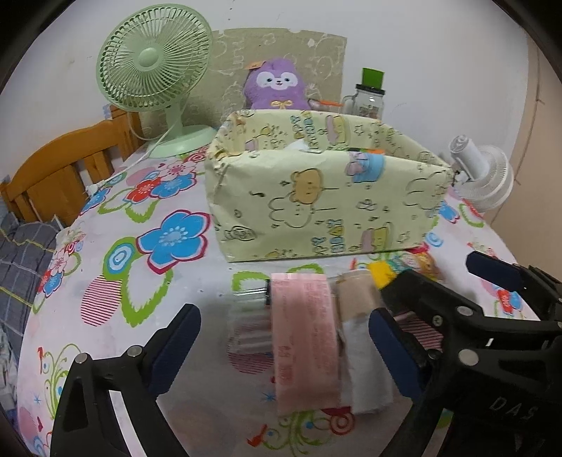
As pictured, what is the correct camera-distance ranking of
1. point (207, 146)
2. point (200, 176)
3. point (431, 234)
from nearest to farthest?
point (431, 234), point (200, 176), point (207, 146)

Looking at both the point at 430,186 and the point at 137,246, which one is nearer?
the point at 430,186

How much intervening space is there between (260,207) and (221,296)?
0.251 ft

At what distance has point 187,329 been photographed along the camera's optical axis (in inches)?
3.55

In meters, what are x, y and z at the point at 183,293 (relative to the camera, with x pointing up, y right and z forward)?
(-0.038, -0.081, 0.159)

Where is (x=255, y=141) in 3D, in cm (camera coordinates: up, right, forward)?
(12.6, -3.4, 23.8)

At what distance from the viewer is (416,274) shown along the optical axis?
94mm

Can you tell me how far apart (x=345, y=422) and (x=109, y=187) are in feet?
1.488

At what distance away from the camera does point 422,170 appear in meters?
0.126

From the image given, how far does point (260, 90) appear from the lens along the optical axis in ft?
1.212

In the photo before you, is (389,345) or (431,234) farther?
(431,234)

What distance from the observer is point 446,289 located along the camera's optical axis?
0.075m

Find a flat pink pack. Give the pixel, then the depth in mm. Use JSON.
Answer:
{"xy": [304, 345], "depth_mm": 118}

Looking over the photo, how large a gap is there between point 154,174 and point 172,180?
0.190 ft

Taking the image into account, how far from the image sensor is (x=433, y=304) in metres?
0.075

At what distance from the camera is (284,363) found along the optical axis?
112 mm

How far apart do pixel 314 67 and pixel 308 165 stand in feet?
1.683

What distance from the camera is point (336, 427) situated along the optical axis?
3.74 inches

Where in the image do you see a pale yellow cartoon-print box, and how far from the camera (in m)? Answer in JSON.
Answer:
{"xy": [316, 197], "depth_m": 0.132}

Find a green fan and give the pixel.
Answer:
[151,70]
